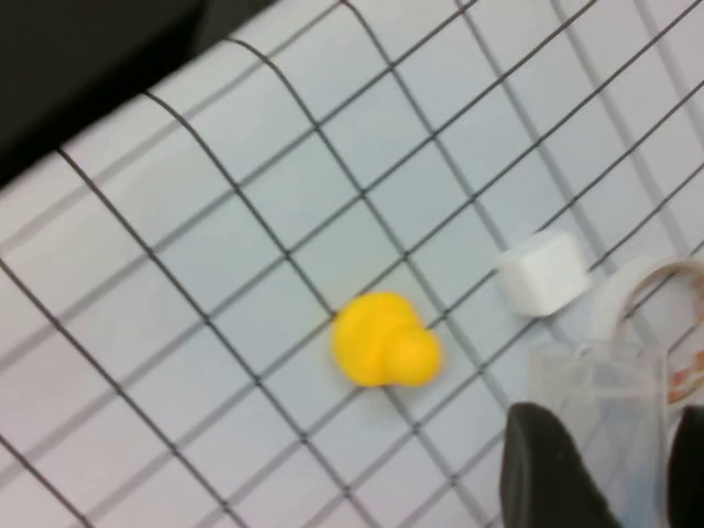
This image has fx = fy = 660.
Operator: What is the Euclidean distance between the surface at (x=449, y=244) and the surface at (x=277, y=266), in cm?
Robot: About 11.6 centimeters apart.
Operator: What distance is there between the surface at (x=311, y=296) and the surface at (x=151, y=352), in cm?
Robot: Roughly 9.7 centimeters.
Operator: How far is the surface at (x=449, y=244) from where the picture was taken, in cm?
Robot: It's about 42.9 centimeters away.
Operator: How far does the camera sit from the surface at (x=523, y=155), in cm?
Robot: Maybe 44.3 centimeters.
